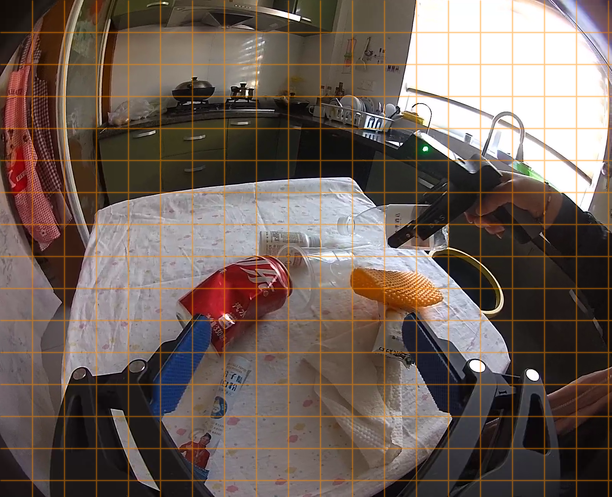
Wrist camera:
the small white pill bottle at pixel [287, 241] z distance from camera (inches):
12
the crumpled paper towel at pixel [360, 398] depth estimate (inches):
7
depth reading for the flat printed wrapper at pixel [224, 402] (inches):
6
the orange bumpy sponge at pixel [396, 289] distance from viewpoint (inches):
10
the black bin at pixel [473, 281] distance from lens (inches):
20
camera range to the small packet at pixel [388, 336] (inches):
8
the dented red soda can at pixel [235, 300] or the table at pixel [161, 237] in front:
dented red soda can
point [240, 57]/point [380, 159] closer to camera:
point [380, 159]
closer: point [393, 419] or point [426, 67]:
point [393, 419]
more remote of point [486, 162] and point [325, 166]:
point [325, 166]
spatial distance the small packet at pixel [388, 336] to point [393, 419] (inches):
3
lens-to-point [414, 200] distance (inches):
36
